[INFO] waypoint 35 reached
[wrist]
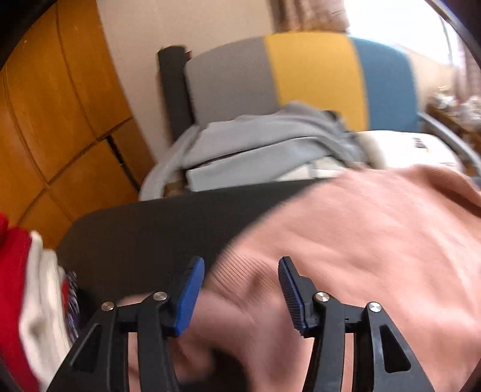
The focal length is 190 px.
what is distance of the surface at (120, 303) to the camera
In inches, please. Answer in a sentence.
The z-distance from the camera to the surface at (120, 303) is 8.0 inches.
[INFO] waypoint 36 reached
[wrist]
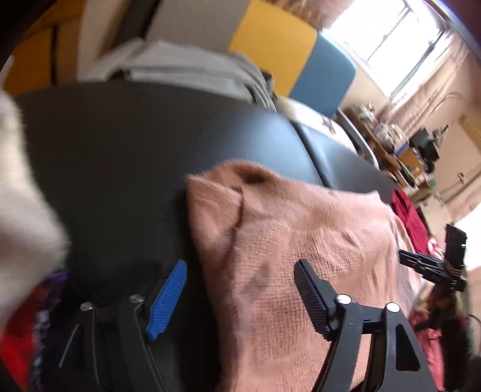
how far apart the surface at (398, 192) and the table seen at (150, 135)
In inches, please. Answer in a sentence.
The segment joining the surface at (398, 192) and the table seen at (150, 135) has a length of 36.0 inches.
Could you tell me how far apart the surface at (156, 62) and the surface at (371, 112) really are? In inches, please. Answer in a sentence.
Taking depth into account, the surface at (156, 62) and the surface at (371, 112) are 64.6 inches apart.
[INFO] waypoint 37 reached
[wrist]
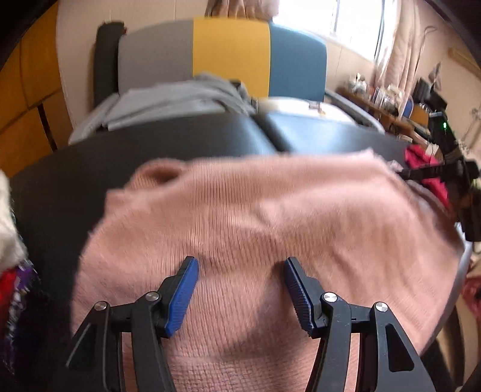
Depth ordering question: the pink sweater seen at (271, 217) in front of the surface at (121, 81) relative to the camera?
Yes.
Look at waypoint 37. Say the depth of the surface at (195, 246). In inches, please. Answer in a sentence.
From the lens, the surface at (195, 246) is about 5.0 inches away.
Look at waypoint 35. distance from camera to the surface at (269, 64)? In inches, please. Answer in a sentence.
Measured from the camera, the surface at (269, 64) is 22.7 inches away.
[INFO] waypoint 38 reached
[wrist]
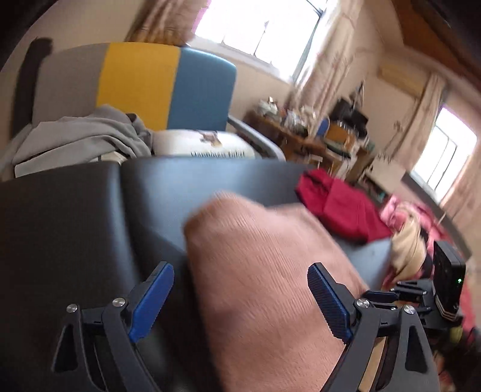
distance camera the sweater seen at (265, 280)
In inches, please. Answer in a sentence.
The estimated depth of the sweater seen at (265, 280) from the camera is 6.6 inches.
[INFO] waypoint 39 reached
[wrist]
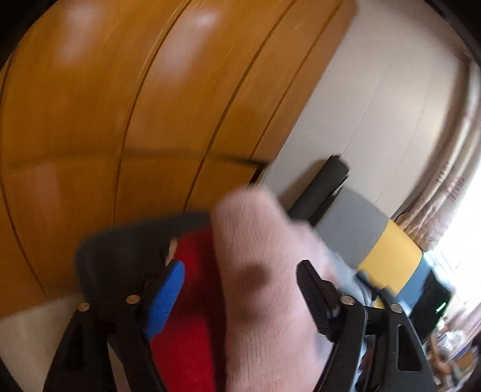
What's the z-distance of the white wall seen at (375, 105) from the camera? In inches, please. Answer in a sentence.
From the viewpoint of this photo, the white wall seen at (375, 105) is 36.7 inches away.
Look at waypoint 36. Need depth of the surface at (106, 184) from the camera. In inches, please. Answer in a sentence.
The surface at (106, 184) lies at roughly 6.1 inches from the camera.
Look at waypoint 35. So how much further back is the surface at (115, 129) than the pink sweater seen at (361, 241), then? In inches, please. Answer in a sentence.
How much farther the surface at (115, 129) is than the pink sweater seen at (361, 241) from the camera: 27.2 inches.
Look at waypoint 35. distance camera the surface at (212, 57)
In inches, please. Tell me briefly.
The surface at (212, 57) sits 23.7 inches from the camera.
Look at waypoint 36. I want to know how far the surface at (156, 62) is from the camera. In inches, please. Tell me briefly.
The depth of the surface at (156, 62) is 16.3 inches.
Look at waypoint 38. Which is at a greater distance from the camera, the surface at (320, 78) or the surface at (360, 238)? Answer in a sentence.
Ranking the surface at (320, 78) and the surface at (360, 238) by depth, the farther comes out as the surface at (320, 78).
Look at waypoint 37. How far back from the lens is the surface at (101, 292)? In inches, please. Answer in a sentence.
From the lens, the surface at (101, 292) is about 3.8 inches away.
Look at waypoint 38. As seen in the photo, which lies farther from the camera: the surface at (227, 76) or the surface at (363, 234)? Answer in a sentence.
Between the surface at (227, 76) and the surface at (363, 234), the greater distance from the camera belongs to the surface at (227, 76).
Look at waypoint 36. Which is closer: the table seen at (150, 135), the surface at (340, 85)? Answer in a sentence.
Between the table seen at (150, 135) and the surface at (340, 85), the lens is nearest to the table seen at (150, 135).
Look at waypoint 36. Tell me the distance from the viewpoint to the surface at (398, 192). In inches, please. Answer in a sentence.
The surface at (398, 192) lies at roughly 23.5 inches from the camera.
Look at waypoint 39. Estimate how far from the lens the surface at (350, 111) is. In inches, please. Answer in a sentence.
From the look of it, the surface at (350, 111) is 41.5 inches from the camera.
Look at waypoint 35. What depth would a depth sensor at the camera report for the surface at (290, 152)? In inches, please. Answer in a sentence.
In camera coordinates, the surface at (290, 152) has a depth of 19.8 inches.
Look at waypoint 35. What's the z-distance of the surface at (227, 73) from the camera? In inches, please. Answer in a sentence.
Along the camera's viewing axis, the surface at (227, 73) is 25.0 inches out.
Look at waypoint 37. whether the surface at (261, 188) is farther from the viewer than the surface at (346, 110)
No.
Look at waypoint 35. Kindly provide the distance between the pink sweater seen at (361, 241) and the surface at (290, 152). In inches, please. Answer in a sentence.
A straight line from the pink sweater seen at (361, 241) to the surface at (290, 152) would be 15.4 inches long.
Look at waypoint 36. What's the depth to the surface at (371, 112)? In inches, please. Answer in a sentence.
The picture puts the surface at (371, 112) at a depth of 45.0 inches.
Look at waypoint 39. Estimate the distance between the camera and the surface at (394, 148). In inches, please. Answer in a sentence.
The picture puts the surface at (394, 148) at a depth of 37.2 inches.
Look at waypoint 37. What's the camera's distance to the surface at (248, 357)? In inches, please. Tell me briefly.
The scene depth at the surface at (248, 357) is 3.3 inches.
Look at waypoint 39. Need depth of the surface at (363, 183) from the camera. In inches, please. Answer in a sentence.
From the look of it, the surface at (363, 183) is 44.7 inches from the camera.
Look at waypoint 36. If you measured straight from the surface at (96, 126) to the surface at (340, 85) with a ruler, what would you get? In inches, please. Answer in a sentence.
The real-world distance between the surface at (96, 126) and the surface at (340, 85) is approximately 47.5 inches.
